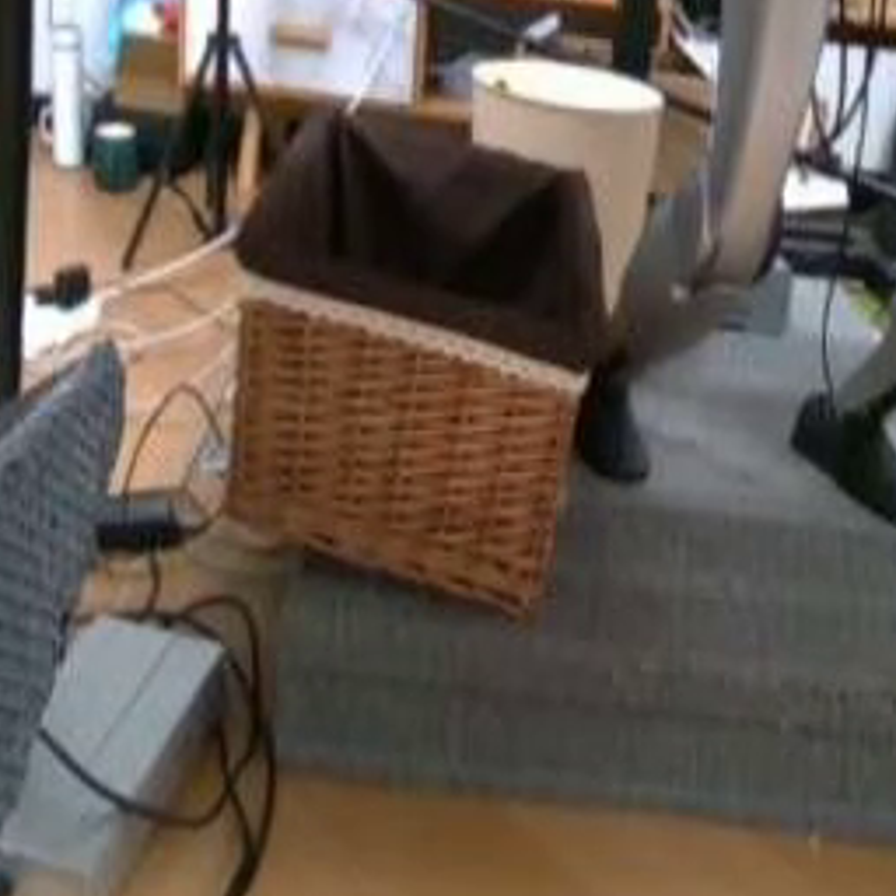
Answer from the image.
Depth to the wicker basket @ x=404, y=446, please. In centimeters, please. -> 98.0cm
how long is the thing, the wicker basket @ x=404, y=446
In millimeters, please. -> 285mm
